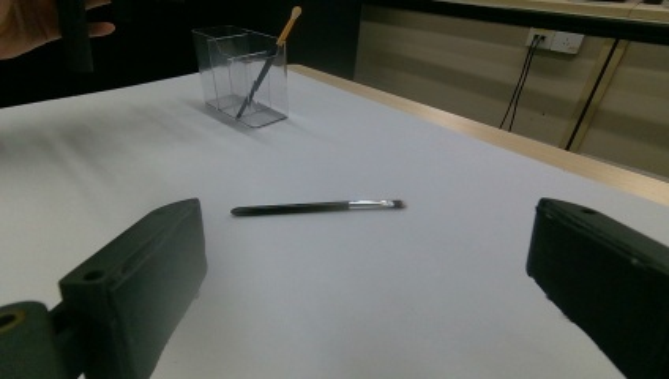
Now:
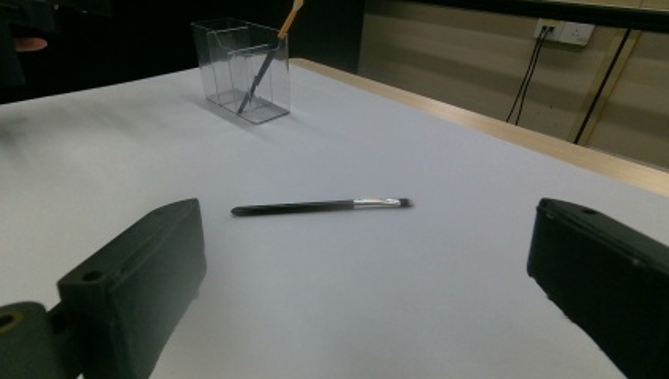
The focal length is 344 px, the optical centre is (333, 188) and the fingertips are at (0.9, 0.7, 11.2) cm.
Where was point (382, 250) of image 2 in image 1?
[378, 249]
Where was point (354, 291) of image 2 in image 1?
[350, 287]
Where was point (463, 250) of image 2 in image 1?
[456, 249]
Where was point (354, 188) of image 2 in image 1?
[349, 190]
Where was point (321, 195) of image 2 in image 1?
[318, 196]
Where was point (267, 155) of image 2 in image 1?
[265, 158]
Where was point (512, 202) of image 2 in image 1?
[506, 205]
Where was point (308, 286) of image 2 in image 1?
[306, 283]
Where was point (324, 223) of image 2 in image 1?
[321, 223]
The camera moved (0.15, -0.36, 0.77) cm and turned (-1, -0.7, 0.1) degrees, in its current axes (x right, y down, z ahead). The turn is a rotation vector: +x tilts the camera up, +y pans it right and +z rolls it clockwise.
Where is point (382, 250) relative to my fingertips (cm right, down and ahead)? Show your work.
Match in image 1: (378, 249)
Lens distortion: small
Without the rotation = (378, 249) rotated by (1, 0.7, -0.1) degrees = (382, 243)
Disparity in y = 243 - 250 = -7 px, too small to triangulate
Depth ~ 25.4 cm
Right of the camera = (x - centre x) * depth / focal length = (382 - 333) * 25.4 / 344 = 3.6 cm
Down from the camera = (y - centre y) * depth / focal length = (250 - 188) * 25.4 / 344 = 4.6 cm
From the fingertips = (right, down, depth) - fingertips = (3.6, 4.6, 25.4) - (0.9, 0.7, 11.2) = (2.7, 3.9, 14.2) cm
Between the fingers? no
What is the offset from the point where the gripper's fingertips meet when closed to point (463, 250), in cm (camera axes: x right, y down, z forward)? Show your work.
Match in image 1: (456, 249)
Lens distortion: small
Without the rotation = (456, 249) rotated by (1, 0.7, -0.1) degrees = (460, 243)
Disparity in y = 243 - 250 = -7 px, too small to triangulate
Depth ~ 25.5 cm
Right of the camera = (x - centre x) * depth / focal length = (463 - 333) * 25.5 / 344 = 9.6 cm
Down from the camera = (y - centre y) * depth / focal length = (250 - 188) * 25.5 / 344 = 4.6 cm
From the fingertips = (right, down, depth) - fingertips = (9.6, 4.6, 25.5) - (0.9, 0.7, 11.2) = (8.7, 3.9, 14.3) cm
Between the fingers? no
